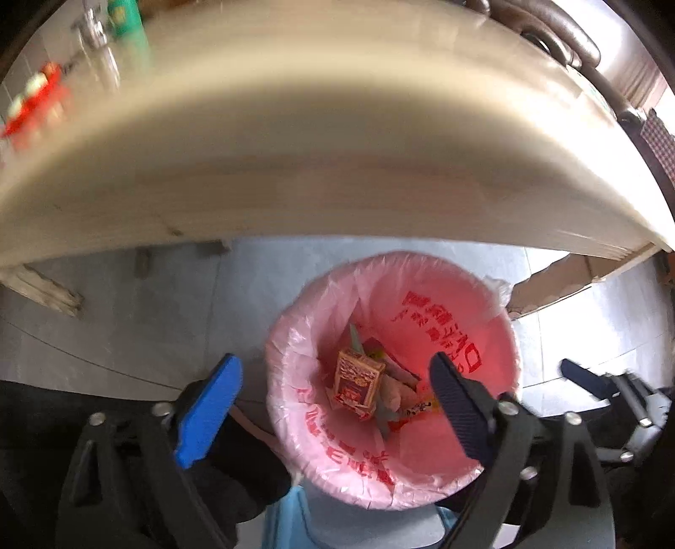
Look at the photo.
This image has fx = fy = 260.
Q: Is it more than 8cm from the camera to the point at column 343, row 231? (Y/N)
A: Y.
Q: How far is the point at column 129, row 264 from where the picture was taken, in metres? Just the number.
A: 0.515
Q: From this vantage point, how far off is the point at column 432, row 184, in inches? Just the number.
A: 4.2
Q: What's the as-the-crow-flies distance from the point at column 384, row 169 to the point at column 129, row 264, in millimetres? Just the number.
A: 694
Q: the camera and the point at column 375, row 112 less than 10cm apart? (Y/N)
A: Y.
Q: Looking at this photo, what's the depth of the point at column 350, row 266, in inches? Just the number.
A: 9.7
